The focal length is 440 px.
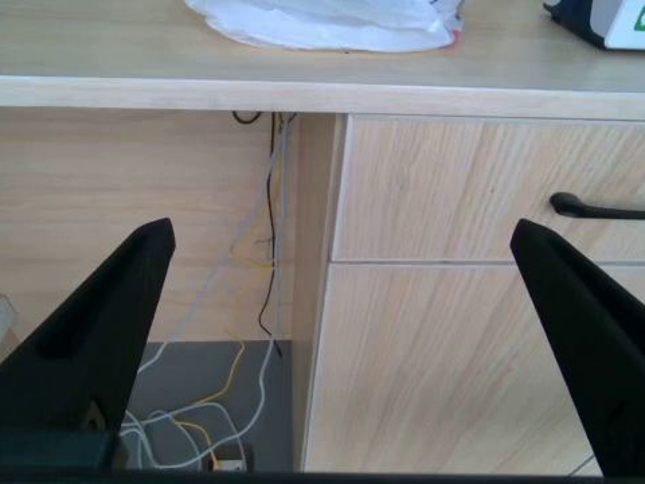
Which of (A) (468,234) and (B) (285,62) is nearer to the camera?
(B) (285,62)

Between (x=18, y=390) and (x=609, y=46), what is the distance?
404 millimetres

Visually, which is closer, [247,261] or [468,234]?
[468,234]

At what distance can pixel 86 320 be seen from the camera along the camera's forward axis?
0.087 m

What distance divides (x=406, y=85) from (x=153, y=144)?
25.45 inches

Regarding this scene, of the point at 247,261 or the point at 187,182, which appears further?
the point at 247,261

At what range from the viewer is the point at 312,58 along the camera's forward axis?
0.940 feet

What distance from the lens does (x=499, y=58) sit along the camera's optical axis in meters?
0.312

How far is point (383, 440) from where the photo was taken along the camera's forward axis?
595 millimetres

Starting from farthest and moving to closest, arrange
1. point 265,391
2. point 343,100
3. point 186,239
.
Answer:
point 265,391 > point 186,239 > point 343,100

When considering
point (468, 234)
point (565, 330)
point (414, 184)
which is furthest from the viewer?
point (468, 234)

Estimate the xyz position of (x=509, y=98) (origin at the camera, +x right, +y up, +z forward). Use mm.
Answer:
(115, 88, 276)

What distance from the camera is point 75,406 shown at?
7.5 cm

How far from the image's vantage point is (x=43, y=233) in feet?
3.013

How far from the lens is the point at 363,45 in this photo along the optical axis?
28.9 centimetres

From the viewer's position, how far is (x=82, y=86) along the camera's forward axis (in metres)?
0.252

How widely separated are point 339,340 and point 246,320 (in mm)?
739

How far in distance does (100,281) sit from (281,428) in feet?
3.401

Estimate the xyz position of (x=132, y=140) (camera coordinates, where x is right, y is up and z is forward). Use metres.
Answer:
(-0.342, 0.182, 0.795)

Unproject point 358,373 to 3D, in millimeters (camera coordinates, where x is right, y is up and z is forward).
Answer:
(38, -142, 477)

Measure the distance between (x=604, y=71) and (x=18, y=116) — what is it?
2.802 ft

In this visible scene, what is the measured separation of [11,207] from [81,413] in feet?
3.233

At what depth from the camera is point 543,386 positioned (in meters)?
0.521
